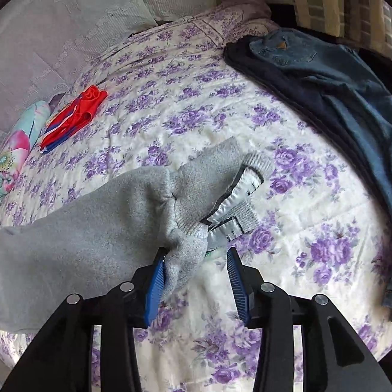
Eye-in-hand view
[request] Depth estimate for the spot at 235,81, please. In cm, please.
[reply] Its depth is about 29.8 centimeters.
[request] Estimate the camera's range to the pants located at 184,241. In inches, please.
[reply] Estimated at 4.8 inches.
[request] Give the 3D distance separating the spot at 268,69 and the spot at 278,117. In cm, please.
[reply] They're about 16.4 centimeters apart.
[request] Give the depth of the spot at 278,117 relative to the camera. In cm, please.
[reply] It's 21.5 centimeters away.
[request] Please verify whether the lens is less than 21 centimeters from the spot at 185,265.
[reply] Yes.
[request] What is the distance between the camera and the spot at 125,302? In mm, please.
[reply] 65 millimeters, roughly.
